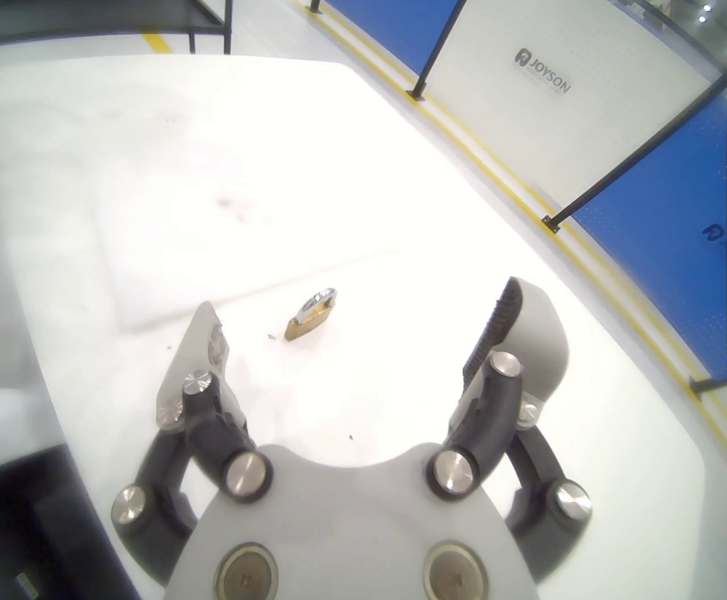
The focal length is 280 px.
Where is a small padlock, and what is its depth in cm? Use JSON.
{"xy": [319, 307], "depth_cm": 22.3}
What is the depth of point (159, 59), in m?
0.374
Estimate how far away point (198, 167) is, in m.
0.299
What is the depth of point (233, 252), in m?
0.263
